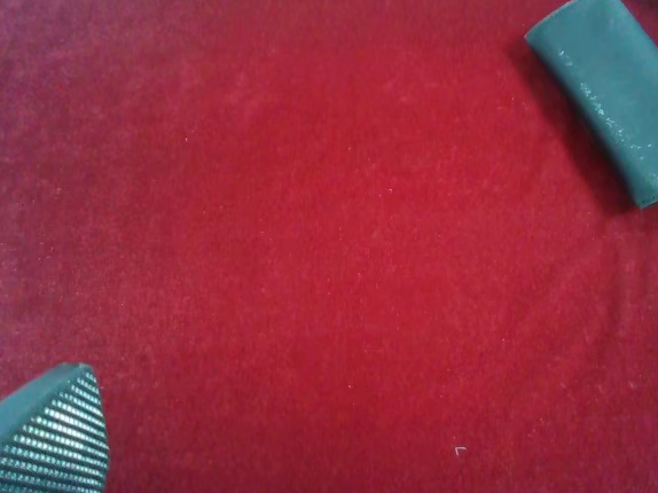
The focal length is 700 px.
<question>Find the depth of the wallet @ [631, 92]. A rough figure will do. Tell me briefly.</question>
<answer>445 mm or so.</answer>
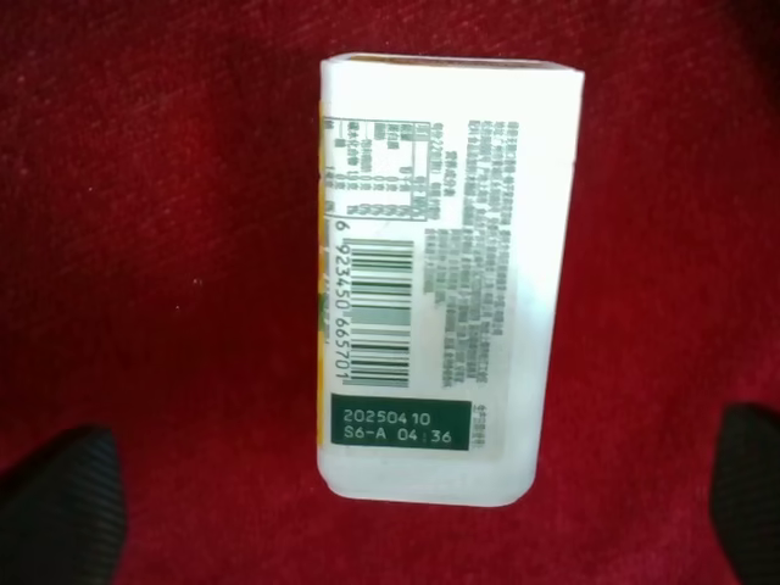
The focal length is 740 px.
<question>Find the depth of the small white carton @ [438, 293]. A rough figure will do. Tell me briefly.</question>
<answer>122 mm or so.</answer>
